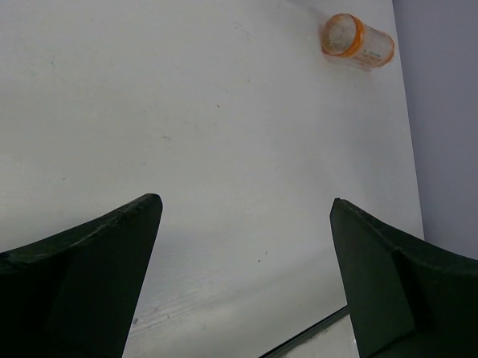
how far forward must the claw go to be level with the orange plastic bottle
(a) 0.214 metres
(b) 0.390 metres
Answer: b
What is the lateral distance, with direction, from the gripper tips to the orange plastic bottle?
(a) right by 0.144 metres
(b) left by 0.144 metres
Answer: a
